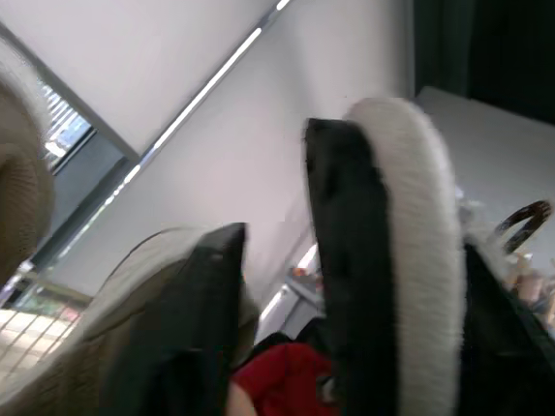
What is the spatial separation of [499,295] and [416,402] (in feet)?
0.07

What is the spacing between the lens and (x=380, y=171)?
65mm

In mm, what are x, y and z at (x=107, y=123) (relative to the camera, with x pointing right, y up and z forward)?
(-432, 216, 972)

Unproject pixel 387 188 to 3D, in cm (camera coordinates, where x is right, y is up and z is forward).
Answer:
(1.8, 0.3, 6.3)

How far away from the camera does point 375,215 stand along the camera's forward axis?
0.206 ft

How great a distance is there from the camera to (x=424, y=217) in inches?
2.34

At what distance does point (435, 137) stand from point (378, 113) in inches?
0.49

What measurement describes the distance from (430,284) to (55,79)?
985mm

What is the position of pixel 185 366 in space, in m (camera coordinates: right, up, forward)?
(-0.015, -0.025, 0.061)

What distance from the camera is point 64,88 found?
86.5 centimetres

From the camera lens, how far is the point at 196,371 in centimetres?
6.2

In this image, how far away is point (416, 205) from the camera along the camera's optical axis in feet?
0.20

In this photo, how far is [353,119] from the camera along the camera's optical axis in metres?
0.08

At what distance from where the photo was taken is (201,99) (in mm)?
1163

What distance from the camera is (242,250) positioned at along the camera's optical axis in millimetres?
84
